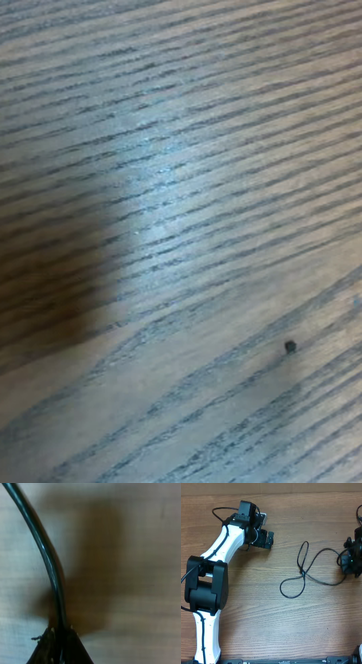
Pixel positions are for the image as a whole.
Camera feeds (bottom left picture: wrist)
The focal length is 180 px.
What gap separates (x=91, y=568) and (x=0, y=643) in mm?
66

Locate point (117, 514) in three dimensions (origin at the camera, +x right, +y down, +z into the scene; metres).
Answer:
(0.012, -0.027, 0.082)

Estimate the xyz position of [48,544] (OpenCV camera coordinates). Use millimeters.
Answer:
(-20, -13, 81)

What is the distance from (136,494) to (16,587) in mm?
71

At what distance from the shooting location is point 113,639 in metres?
0.102

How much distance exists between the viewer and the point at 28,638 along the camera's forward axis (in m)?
0.096

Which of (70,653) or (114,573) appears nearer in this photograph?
(70,653)

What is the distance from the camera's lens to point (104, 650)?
103 mm

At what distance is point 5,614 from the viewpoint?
9.0 centimetres

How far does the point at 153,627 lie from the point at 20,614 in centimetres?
7.2

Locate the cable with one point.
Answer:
(39, 539)

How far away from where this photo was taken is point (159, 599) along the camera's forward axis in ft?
0.320

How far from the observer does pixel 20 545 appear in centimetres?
8.1

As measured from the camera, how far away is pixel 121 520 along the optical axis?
8.3 cm

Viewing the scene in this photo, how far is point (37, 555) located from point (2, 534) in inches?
0.75

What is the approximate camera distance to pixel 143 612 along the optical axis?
0.324 feet

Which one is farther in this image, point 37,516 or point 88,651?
point 88,651
